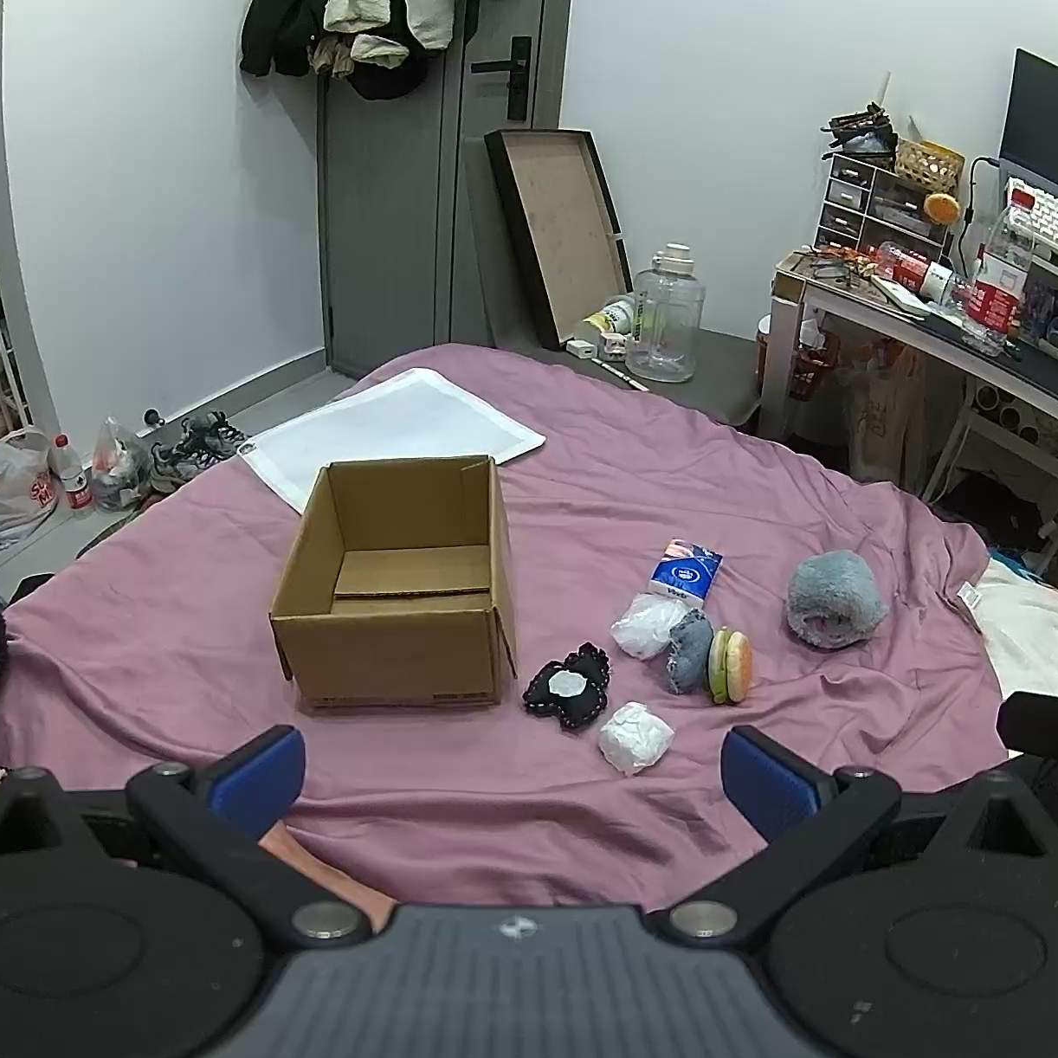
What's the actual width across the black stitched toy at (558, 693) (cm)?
6.4
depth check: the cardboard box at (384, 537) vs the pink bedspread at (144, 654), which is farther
cardboard box
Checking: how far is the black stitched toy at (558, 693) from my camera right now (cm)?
45.7
